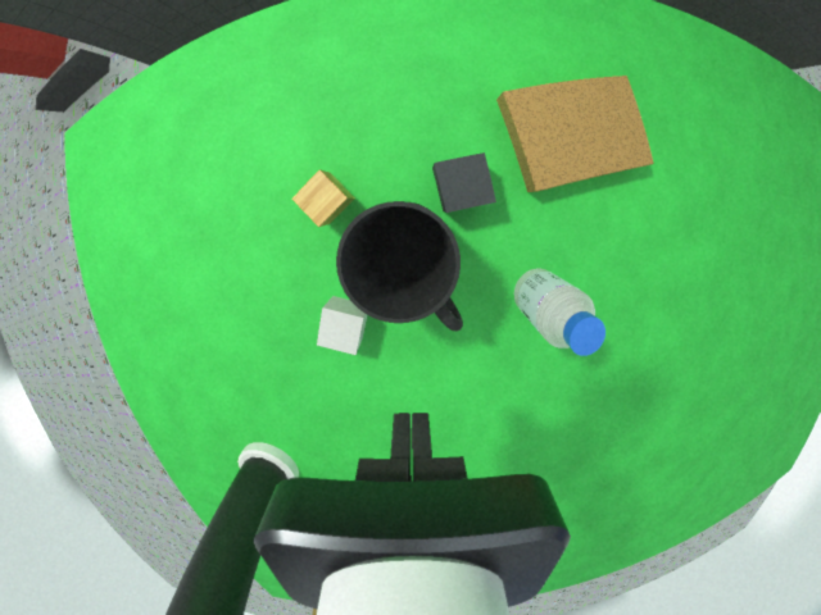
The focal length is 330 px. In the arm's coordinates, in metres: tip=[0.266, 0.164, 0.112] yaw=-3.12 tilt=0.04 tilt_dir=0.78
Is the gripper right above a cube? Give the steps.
Cube: at (341, 326)
Going straight down, the gripper lands at: (416, 307)
Gap right in the image ≈ -0.068 m
Gap up in the image ≈ -0.004 m
Image right, in the arm's axes = (cos(yaw), sin(yaw)) = (cos(-3.12), sin(-3.12)) = (-1.000, -0.022)
Image up, in the arm's axes = (-sin(yaw), cos(yaw)) = (0.022, -1.000)
Move = gap right × image right + gap up × image up = -0.068 × (-1.000, -0.022) + (-0.004) × (0.022, -1.000) = (0.068, 0.005) m
New position = tip + move = (0.266, 0.164) + (0.068, 0.005) = (0.334, 0.169) m
Distance to move = √(0.068² + 0.005²) = 0.068 m
Lined up (within 0.02 m)? 0.068 ≥ 0.02, so no
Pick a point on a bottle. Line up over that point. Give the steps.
Bottle: at (559, 311)
Going straight down, the gripper lands at: (416, 307)
Gap right in the image ≈ 0.110 m
Gap up in the image ≈ 0.026 m
Image right, in the arm's axes = (cos(yaw), sin(yaw)) = (cos(-3.12), sin(-3.12)) = (-1.000, -0.022)
Image up, in the arm's axes = (-sin(yaw), cos(yaw)) = (0.022, -1.000)
Move = gap right × image right + gap up × image up = 0.110 × (-1.000, -0.022) + 0.026 × (0.022, -1.000) = (-0.109, -0.028) m
New position = tip + move = (0.266, 0.164) + (-0.109, -0.028) = (0.157, 0.136) m
Distance to move = √((-0.109)² + (-0.028)²) = 0.113 m
Lined up already (within 0.02 m)? 0.113 ≥ 0.02, so no
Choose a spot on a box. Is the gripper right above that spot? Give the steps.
Box: at (575, 130)
Going straight down, the gripper lands at: (416, 307)
Gap right in the image ≈ 0.149 m
Gap up in the image ≈ 0.178 m
Image right, in the arm's axes = (cos(yaw), sin(yaw)) = (cos(-3.12), sin(-3.12)) = (-1.000, -0.022)
Image up, in the arm's axes = (-sin(yaw), cos(yaw)) = (0.022, -1.000)
Move = gap right × image right + gap up × image up = 0.149 × (-1.000, -0.022) + 0.178 × (0.022, -1.000) = (-0.145, -0.181) m
New position = tip + move = (0.266, 0.164) + (-0.145, -0.181) = (0.121, -0.017) m
Distance to move = √((-0.145)² + (-0.181)²) = 0.232 m
Lined up (within 0.02 m)? 0.232 ≥ 0.02, so no
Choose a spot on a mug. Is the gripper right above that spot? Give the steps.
Mug: at (400, 264)
Going straight down, the gripper lands at: (416, 307)
Gap right in the image ≈ -0.014 m
Gap up in the image ≈ 0.045 m
Image right, in the arm's axes = (cos(yaw), sin(yaw)) = (cos(-3.12), sin(-3.12)) = (-1.000, -0.022)
Image up, in the arm's axes = (-sin(yaw), cos(yaw)) = (0.022, -1.000)
Move = gap right × image right + gap up × image up = -0.014 × (-1.000, -0.022) + 0.045 × (0.022, -1.000) = (0.015, -0.045) m
New position = tip + move = (0.266, 0.164) + (0.015, -0.045) = (0.281, 0.119) m
Distance to move = √(0.015² + (-0.045)²) = 0.047 m
Lined up (within 0.02 m)? 0.047 ≥ 0.02, so no
